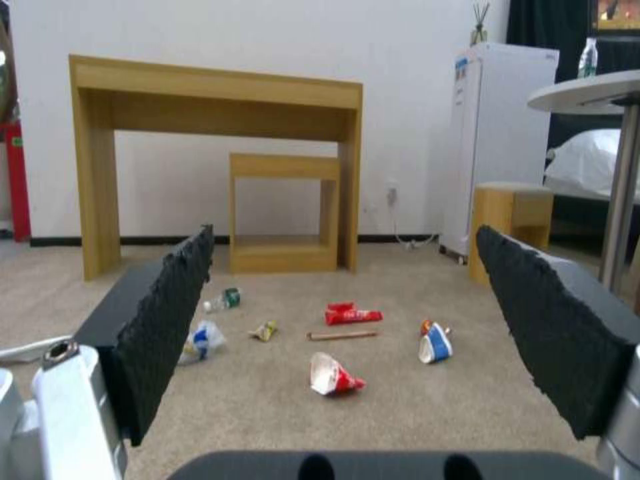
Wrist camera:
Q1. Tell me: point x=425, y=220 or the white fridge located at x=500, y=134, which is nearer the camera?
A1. It looks like the white fridge located at x=500, y=134 is nearer.

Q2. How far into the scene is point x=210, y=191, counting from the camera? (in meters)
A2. Point x=210, y=191 sits about 2.216 m away.

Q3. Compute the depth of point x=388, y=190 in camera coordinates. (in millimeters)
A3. Point x=388, y=190 sits about 2509 mm away.

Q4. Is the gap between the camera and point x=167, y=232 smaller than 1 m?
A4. no

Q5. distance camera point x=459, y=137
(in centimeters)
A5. Around 209.4 cm.

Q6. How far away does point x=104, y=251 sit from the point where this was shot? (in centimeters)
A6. It's about 167.3 cm away.

